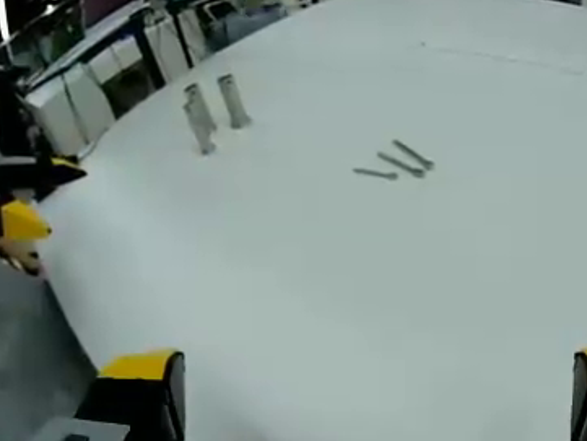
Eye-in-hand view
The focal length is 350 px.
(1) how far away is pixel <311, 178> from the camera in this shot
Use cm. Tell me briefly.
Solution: The camera sees pixel <311, 178> at a depth of 30.2 centimeters.
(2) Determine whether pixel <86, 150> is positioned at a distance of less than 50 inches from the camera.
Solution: yes
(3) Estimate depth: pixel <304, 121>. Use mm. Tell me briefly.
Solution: Pixel <304, 121> has a depth from the camera of 379 millimeters.
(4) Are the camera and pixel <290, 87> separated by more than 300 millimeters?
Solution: yes
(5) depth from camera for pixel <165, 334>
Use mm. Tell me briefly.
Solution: Relative to the camera, pixel <165, 334> sits at a depth of 229 millimeters.
